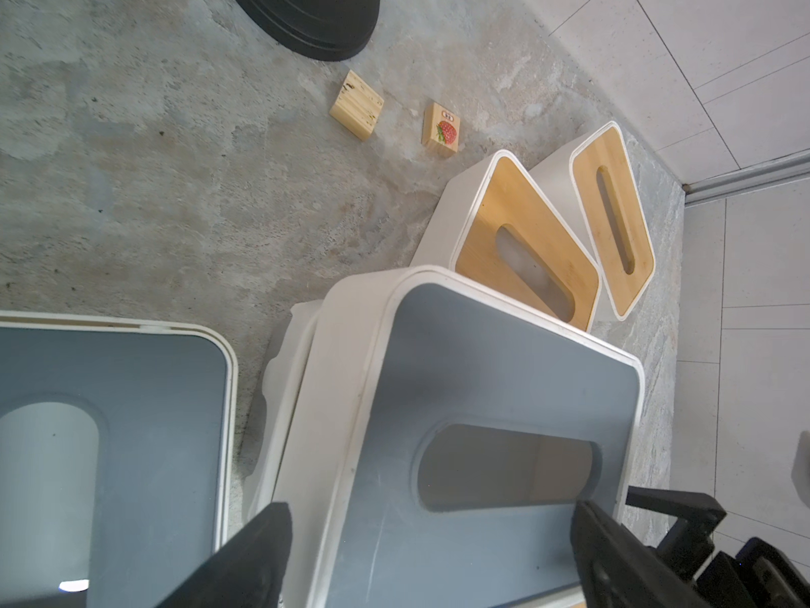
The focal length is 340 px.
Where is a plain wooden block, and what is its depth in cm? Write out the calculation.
Location: (359, 104)
Edges: (342, 124), (371, 88)
Span in pixels = √((371 − 342)² + (124 − 88)²) = 46 px
Physical span ≈ 3.3 cm
Distance from the camera = focal length × physical span / span in pixels = 340 × 3.3 / 46 = 24.4 cm
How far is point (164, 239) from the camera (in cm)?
18.7
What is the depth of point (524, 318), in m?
0.137
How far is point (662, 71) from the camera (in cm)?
45.4
